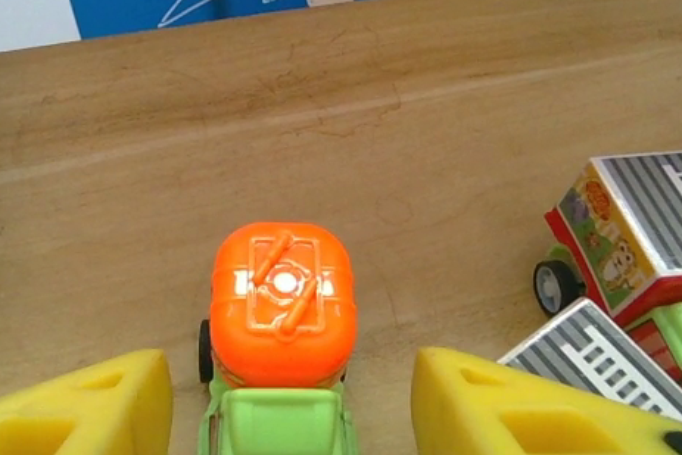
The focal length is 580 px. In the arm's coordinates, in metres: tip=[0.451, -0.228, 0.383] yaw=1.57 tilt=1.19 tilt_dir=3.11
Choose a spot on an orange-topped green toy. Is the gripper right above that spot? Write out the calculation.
Orange-topped green toy: pixel (282, 318)
Where the gripper would land: (291, 378)
Offset right in the picture ≈ -0.002 m
Offset up in the picture ≈ 0.007 m
Picture right, in the arm's axes = (cos(yaw), sin(yaw)) = (cos(1.57), sin(1.57)) = (0.001, 1.000)
Picture up, in the arm's axes = (-sin(yaw), cos(yaw)) = (-1.000, 0.001)
Move = offset right * picture right + offset up * picture up = -0.002 * (0.001, 1.000) + 0.007 * (-1.000, 0.001) = (-0.007, -0.002) m
New position = tip + move = (0.451, -0.228) + (-0.007, -0.002) = (0.444, -0.230) m
Length of the move = sqrt((-0.007)^2 + (-0.002)^2) = 0.007 m
Lined up (within 0.02 m)? 0.007 < 0.02, so yes
